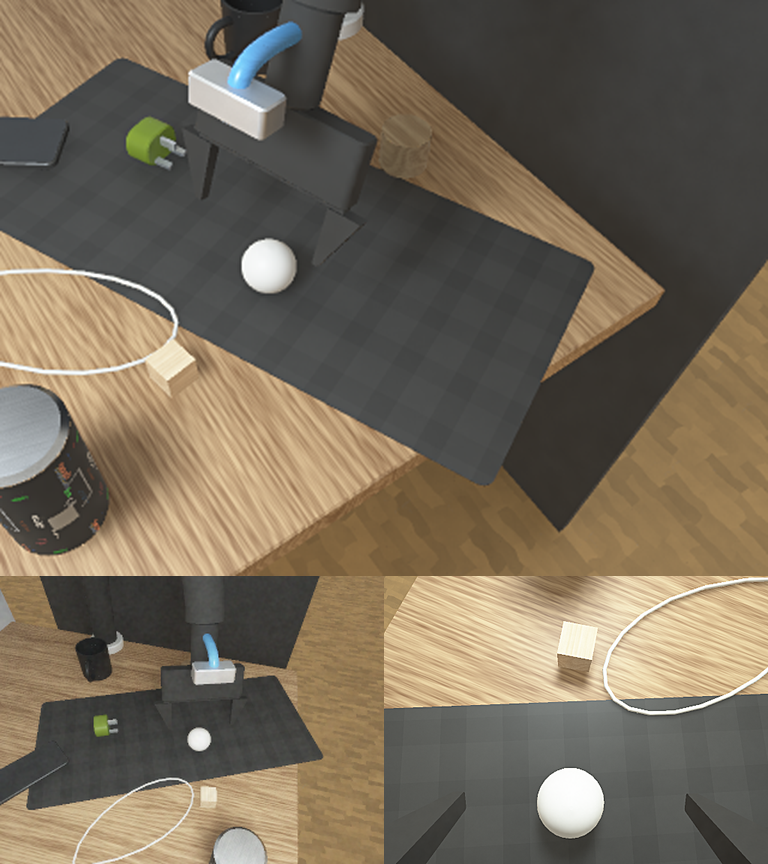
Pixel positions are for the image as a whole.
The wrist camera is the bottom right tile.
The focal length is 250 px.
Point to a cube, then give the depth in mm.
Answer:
[576, 646], 190 mm

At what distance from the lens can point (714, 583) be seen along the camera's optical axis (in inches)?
9.25

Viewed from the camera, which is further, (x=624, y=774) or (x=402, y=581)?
(x=402, y=581)

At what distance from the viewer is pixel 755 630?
0.229 meters

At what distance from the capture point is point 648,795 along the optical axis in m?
0.201

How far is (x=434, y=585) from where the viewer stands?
0.223m

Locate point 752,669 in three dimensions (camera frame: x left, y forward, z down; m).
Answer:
(-0.158, 0.223, -0.045)

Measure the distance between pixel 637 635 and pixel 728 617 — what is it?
0.288 feet

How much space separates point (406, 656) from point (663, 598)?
23.3cm

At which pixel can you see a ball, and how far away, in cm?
(570,802), 15.2 cm

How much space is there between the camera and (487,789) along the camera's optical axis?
0.196 meters

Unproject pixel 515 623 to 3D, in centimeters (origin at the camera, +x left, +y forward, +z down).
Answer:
(5.4, 22.0, -8.5)

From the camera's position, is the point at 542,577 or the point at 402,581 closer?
the point at 542,577

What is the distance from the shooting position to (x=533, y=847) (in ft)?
0.626

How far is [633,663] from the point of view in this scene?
0.718 ft

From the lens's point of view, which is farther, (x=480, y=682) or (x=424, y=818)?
(x=480, y=682)

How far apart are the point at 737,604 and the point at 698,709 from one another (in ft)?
0.365

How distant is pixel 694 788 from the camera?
0.203 metres

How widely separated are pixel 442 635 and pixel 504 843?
18.1cm
